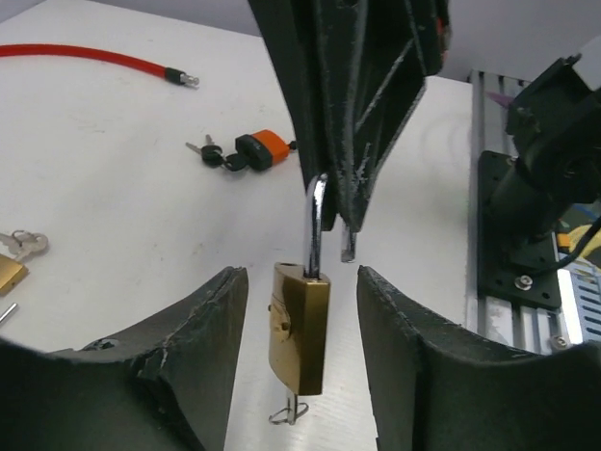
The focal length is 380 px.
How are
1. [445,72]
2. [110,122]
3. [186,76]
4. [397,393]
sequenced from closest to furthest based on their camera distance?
[397,393] < [110,122] < [186,76] < [445,72]

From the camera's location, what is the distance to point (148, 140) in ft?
1.382

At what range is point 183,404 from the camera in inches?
2.98

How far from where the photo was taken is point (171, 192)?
37.5 centimetres

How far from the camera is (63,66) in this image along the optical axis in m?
0.500

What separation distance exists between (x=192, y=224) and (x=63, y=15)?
0.487 m

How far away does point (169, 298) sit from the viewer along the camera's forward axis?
303mm

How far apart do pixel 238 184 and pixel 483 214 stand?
249 mm

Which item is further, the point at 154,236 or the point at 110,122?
the point at 110,122

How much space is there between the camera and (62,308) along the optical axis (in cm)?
29.0

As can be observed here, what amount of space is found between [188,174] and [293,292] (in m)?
0.293

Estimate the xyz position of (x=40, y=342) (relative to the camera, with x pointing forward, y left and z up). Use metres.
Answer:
(0.273, 0.191, -0.086)

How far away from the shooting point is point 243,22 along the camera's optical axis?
61.3cm

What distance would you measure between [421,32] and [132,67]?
18.56 inches

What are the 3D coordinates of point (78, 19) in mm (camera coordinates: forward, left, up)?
(587, 347, 321)

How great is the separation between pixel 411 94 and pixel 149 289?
0.248m

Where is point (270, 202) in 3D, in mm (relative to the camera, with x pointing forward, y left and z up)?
(376, 30, 22)

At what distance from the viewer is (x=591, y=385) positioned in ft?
0.107

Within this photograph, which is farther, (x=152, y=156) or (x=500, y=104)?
(x=500, y=104)

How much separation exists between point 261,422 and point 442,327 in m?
0.207

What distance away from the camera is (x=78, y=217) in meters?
0.347

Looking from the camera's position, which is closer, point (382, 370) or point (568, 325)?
point (382, 370)

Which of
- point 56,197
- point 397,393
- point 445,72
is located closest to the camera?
point 397,393
